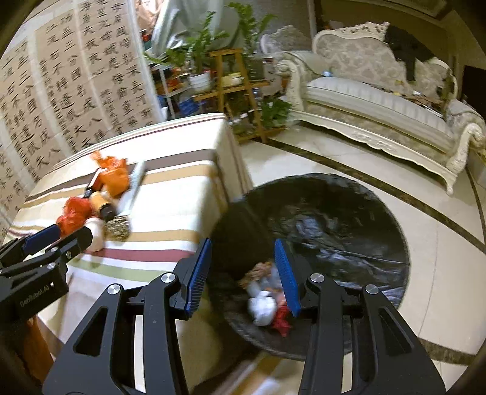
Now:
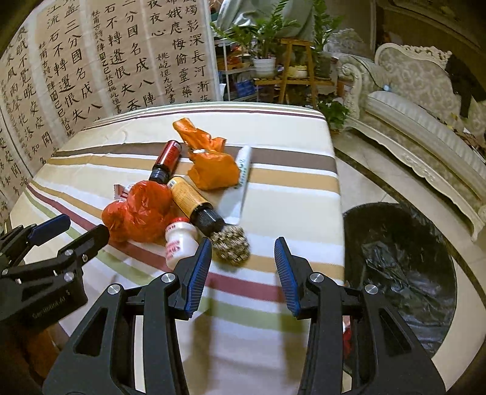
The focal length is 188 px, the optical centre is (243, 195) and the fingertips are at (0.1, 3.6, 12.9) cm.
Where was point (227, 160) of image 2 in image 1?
[118, 172]
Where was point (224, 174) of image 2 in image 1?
[117, 182]
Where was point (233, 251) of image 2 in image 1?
[118, 230]
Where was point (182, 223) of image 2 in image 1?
[92, 218]
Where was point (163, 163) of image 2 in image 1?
[92, 185]
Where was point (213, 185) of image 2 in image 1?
[114, 192]
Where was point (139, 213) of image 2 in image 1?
[69, 216]
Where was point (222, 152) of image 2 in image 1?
[119, 167]
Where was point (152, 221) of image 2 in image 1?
[77, 220]
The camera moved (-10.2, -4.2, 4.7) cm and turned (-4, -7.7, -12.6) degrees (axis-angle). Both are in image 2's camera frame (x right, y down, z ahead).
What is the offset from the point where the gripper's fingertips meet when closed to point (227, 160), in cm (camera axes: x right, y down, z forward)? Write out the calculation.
Same point in image 1: (118, 172)
Lens distortion: too large to triangulate
Depth by eye ≈ 16.2 cm
Right of the camera = (x - centre x) × depth / focal length = (227 - 243) × 16.2 / 188 = -1.4 cm
Down from the camera = (y - centre y) × depth / focal length = (160 - 195) × 16.2 / 188 = -3.0 cm
From the fingertips = (right, down, depth) - fingertips = (-1.4, -3.0, 16.2) - (0.1, 3.6, 12.9) = (-1.5, -6.6, 3.3) cm
Between the fingers? no
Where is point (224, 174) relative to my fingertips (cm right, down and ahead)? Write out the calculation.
Same point in image 1: (117, 182)
Lens distortion: too large to triangulate
Depth by eye ≈ 16.4 cm
Right of the camera = (x - centre x) × depth / focal length = (224 - 243) × 16.4 / 188 = -1.7 cm
Down from the camera = (y - centre y) × depth / focal length = (174 - 195) × 16.4 / 188 = -1.8 cm
From the fingertips = (right, down, depth) - fingertips = (-1.7, -1.8, 16.4) - (0.1, 3.6, 12.9) = (-1.8, -5.4, 3.5) cm
Between the fingers? no
